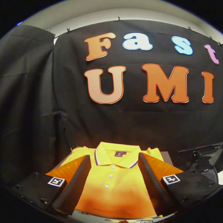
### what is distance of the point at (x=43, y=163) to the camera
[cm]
About 55.6 centimeters from the camera.

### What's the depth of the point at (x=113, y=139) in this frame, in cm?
The point at (x=113, y=139) sits about 80.4 centimeters away.

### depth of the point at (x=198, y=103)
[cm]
It's 57.1 centimeters away.

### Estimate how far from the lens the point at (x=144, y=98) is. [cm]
66.6 centimeters.

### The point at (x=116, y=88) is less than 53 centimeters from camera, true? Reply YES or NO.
NO

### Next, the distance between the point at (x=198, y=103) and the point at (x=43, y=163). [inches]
Around 54.5 inches.

